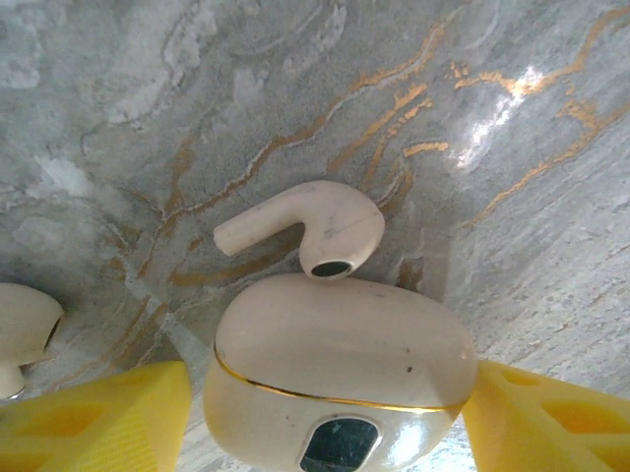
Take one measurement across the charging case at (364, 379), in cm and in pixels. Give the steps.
True size ≈ 5.0 cm
Edges: (210, 365), (472, 389)
Apparent size = √((472 - 210)² + (389 - 365)²) = 263 px
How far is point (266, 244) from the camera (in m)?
0.079
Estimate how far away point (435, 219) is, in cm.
8.0
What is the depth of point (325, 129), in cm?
7.0
